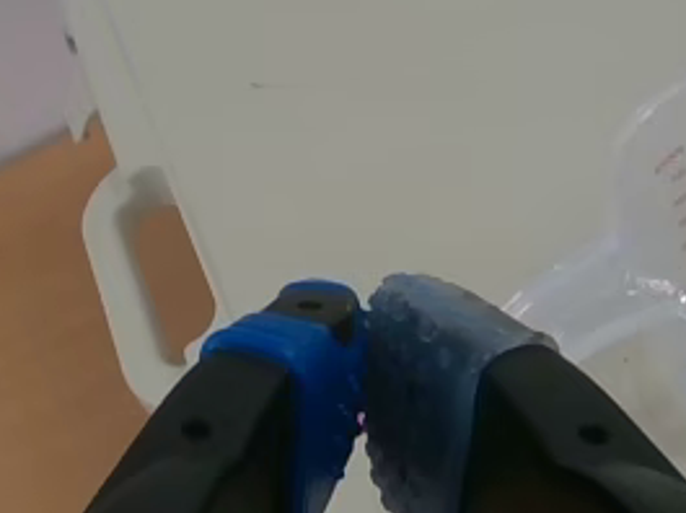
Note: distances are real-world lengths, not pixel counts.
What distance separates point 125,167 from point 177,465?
15.50 inches

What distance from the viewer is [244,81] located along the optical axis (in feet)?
1.53

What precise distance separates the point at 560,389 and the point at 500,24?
15.16 inches

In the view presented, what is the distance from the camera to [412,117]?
1.399ft

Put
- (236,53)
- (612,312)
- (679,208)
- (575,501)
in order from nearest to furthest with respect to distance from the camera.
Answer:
1. (575,501)
2. (612,312)
3. (679,208)
4. (236,53)

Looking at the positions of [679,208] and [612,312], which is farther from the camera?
[679,208]

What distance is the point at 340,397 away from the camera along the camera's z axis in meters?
0.10

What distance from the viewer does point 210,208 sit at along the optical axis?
421 millimetres

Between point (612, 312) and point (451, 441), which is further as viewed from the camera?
point (612, 312)

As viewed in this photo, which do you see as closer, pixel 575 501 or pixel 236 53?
pixel 575 501

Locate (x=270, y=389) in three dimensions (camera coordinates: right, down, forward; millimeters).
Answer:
(-6, 11, 82)

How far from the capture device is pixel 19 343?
69.3 centimetres

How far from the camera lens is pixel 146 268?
1.423 feet

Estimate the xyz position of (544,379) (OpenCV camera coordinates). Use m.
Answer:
(0.016, 0.010, 0.082)

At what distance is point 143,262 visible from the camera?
0.44 meters

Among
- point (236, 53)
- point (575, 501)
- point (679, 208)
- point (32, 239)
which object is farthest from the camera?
point (32, 239)

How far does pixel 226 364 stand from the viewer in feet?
0.29

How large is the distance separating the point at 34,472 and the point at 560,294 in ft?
1.49

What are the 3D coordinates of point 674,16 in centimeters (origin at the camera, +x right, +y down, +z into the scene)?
(13.3, -9.6, 42.1)

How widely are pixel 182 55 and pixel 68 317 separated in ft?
0.89

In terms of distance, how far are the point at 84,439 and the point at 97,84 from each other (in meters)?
0.24

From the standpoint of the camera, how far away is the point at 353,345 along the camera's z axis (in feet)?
0.32

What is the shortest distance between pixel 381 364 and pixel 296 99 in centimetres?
36.4
